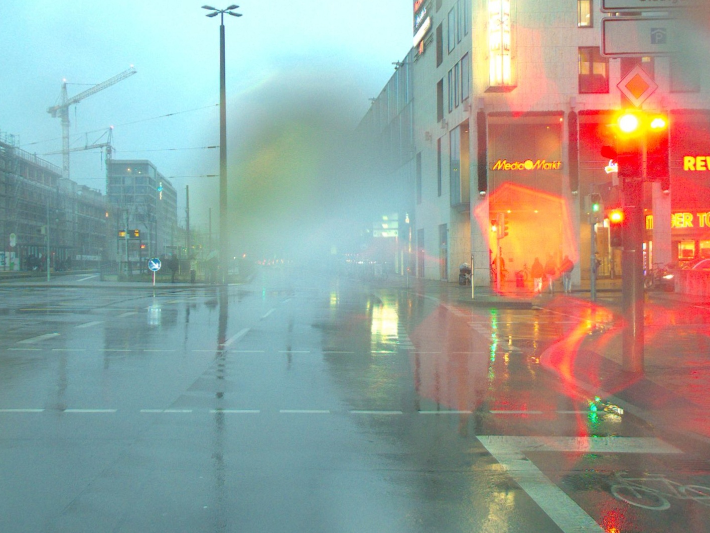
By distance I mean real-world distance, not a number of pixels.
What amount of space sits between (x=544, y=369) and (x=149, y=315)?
30.2 metres

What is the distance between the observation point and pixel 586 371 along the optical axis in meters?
10.9

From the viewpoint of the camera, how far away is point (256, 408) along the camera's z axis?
7.96 metres

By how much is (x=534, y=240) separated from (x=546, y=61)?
137 ft

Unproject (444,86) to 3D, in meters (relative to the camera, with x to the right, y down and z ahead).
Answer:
(5.82, -11.11, 52.63)

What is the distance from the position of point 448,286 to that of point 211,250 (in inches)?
877

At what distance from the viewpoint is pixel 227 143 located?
45.5 meters

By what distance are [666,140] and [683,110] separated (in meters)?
1.91

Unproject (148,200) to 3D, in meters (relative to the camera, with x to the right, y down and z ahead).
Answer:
(-9.93, -3.04, 38.66)

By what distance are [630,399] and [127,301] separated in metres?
32.6

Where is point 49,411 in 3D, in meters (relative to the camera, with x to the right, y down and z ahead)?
(-2.99, 1.35, 7.86)

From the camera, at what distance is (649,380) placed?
10394mm

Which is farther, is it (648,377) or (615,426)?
(648,377)

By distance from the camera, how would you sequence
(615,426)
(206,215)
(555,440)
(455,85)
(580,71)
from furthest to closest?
(455,85) → (206,215) → (580,71) → (615,426) → (555,440)

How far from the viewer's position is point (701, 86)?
151ft

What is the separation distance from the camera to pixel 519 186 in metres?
49.0

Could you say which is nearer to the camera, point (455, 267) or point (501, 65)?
point (501, 65)

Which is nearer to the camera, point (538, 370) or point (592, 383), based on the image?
point (592, 383)

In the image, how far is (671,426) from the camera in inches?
298

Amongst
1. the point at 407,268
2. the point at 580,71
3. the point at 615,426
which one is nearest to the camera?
the point at 615,426

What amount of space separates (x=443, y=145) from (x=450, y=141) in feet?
16.5

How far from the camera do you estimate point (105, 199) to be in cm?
3811

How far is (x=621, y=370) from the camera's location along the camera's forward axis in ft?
36.1
